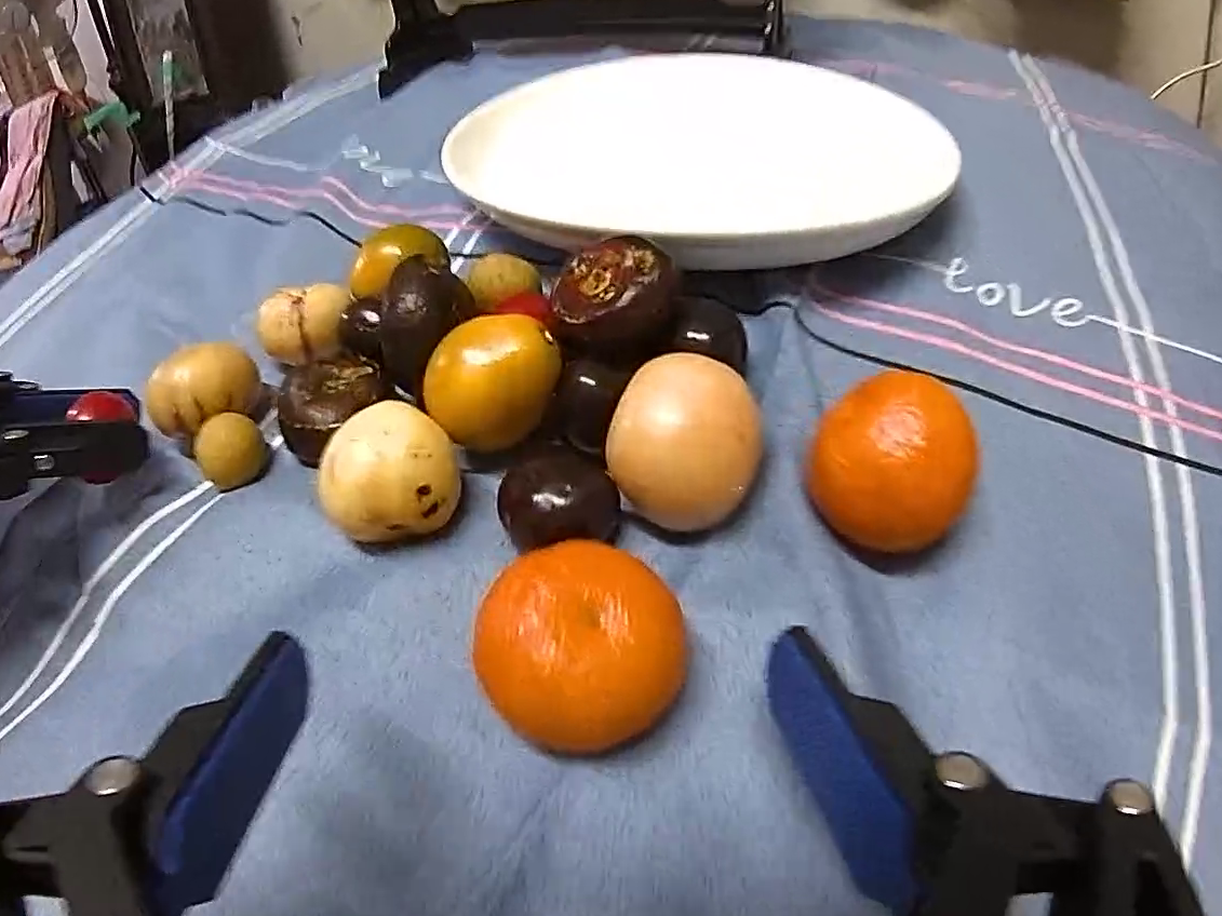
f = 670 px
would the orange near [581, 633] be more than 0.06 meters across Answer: No.
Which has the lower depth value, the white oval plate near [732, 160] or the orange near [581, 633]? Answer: The orange, it seems.
